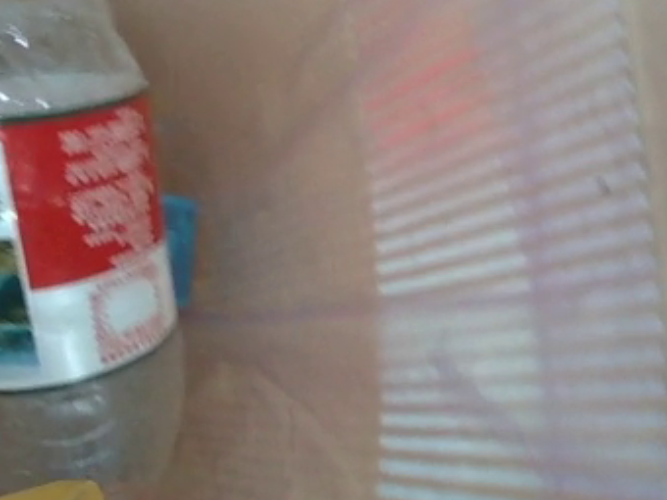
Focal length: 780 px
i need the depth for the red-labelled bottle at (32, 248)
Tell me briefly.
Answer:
That's 7.0 in.
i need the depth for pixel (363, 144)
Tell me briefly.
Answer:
That's 8.2 in.
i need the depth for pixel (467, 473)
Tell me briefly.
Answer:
That's 6.6 in.
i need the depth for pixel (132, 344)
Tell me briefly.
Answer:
That's 7.8 in.
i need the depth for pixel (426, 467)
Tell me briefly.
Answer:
That's 7.0 in.
